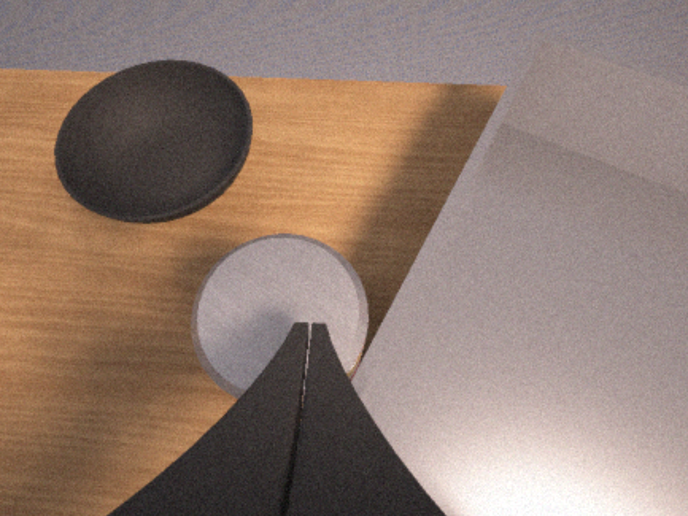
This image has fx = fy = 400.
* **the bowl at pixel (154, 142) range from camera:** 0.327 metres
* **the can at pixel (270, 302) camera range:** 0.165 metres
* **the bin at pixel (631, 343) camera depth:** 0.266 metres
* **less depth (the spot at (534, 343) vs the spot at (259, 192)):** the spot at (534, 343)
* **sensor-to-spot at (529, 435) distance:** 0.244 metres
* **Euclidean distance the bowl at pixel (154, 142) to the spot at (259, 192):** 0.101 metres
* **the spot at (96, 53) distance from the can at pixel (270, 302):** 1.630 metres
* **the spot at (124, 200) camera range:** 0.298 metres
